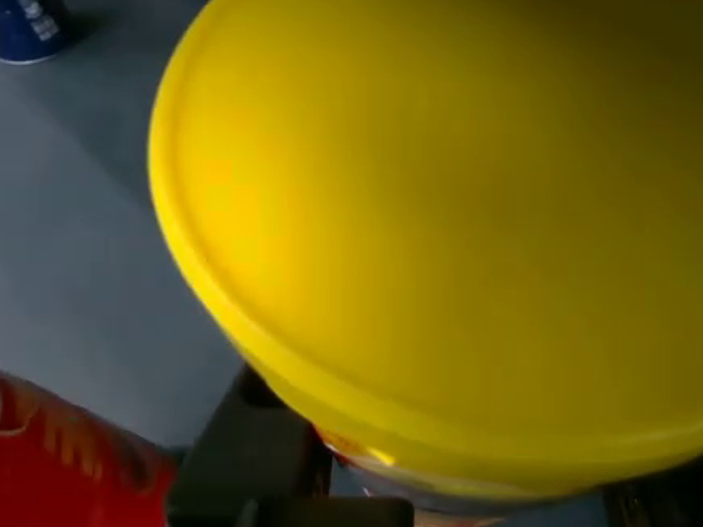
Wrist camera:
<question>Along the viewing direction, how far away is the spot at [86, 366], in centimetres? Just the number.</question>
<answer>29.8</answer>
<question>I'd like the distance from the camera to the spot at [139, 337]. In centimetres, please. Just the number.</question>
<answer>30.6</answer>
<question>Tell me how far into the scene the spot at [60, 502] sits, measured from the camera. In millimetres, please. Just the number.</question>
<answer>158</answer>
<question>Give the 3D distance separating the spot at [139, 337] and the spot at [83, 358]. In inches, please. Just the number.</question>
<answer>1.2</answer>
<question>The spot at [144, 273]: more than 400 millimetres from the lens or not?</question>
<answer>no</answer>
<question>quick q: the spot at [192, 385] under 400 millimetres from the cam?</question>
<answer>yes</answer>
